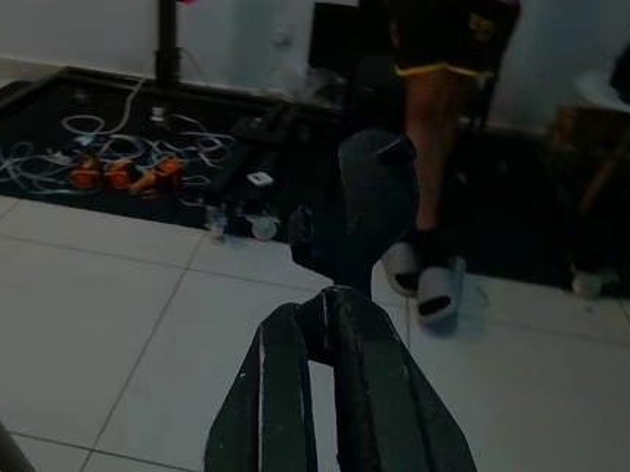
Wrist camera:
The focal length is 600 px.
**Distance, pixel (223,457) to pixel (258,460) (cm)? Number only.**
0.5

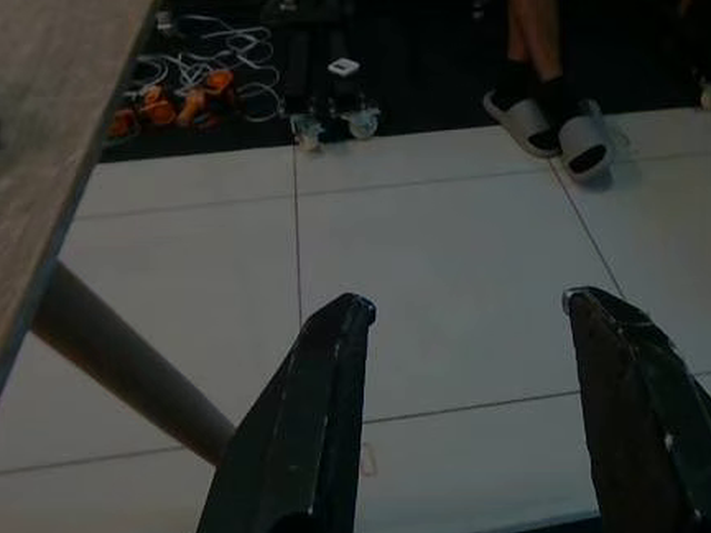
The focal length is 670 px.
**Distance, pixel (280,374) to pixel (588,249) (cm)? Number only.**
118.8

